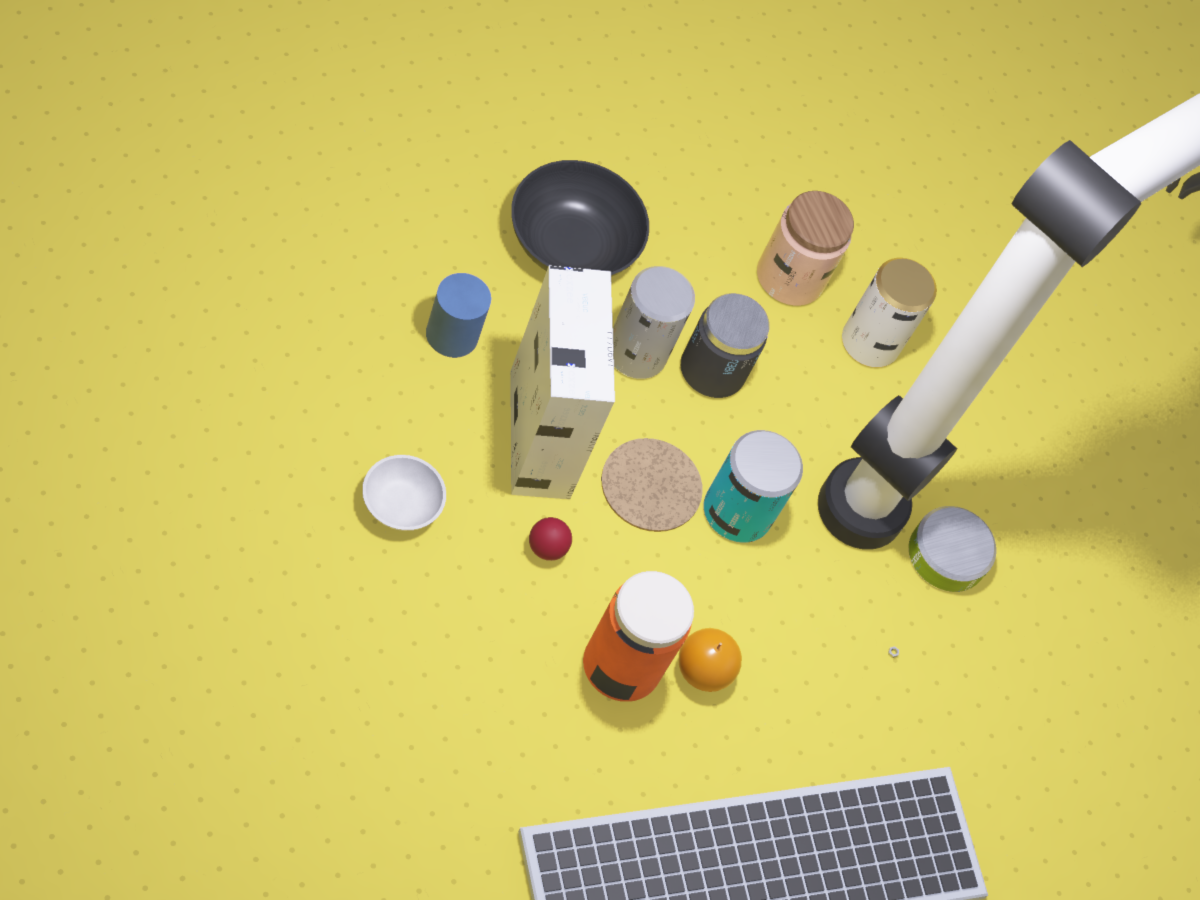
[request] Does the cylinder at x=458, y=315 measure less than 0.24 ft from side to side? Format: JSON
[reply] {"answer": true}
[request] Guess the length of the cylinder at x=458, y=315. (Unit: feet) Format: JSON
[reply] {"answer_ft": 0.3}
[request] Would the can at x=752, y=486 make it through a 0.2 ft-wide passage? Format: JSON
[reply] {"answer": false}
